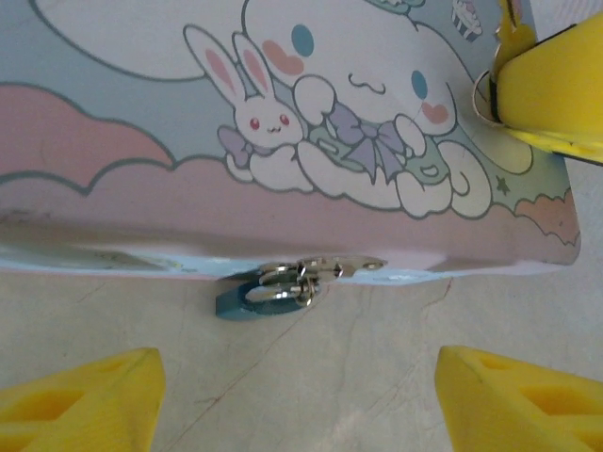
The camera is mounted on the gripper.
Between the pale blue cartoon tin at (x=142, y=113) and the tiny blue padlock at (x=247, y=301), what's the distance, in inches? Just the number. Answer: 2.5
Please compare the tiny blue padlock at (x=247, y=301) and the pale blue cartoon tin at (x=142, y=113) and say which is nearer to the camera. Answer: pale blue cartoon tin
For this image, determine the depth of pixel (x=145, y=20). Measure in inches. Just the number. Answer: 2.4
whats closer to the camera pixel (x=357, y=398) or pixel (x=308, y=21) Answer: pixel (x=308, y=21)
From the camera's point of view, is pixel (x=79, y=355) more than 9.5 inches away? True or false? Answer: false
Report the depth value at pixel (x=348, y=257). Measure in inches. Just the number. Answer: 3.0
Estimate depth: pixel (x=321, y=259). Measure in inches. Just the number. Answer: 3.0
how far between pixel (x=79, y=355) and pixel (x=145, y=20)
Measure in inches. Just the number. Answer: 3.7
